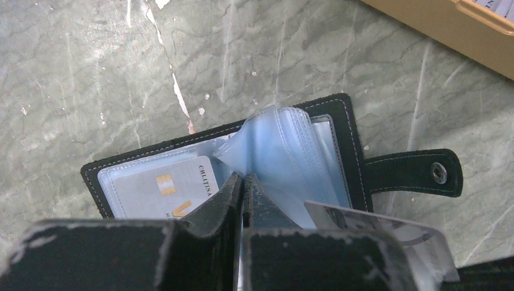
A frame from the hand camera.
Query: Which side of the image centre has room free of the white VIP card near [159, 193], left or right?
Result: right
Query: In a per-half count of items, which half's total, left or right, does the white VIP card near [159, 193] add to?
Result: left
